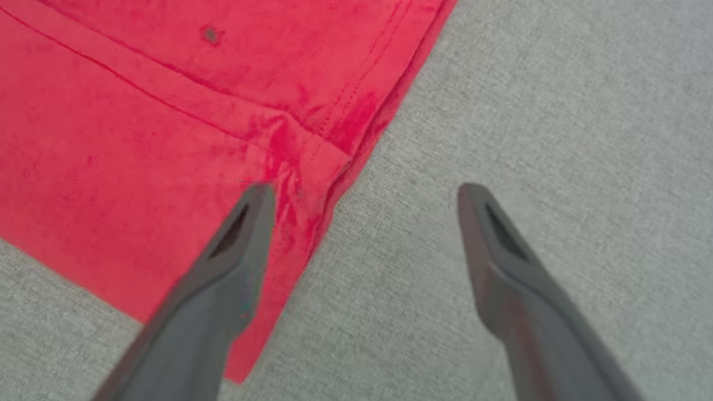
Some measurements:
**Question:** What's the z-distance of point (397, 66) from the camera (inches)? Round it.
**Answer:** Around 8in

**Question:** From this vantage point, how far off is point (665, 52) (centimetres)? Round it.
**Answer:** Around 24cm

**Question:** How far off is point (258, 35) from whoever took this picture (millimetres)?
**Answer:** Around 188mm

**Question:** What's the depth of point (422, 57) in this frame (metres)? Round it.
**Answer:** Around 0.20m

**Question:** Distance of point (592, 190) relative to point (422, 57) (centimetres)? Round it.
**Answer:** Around 10cm

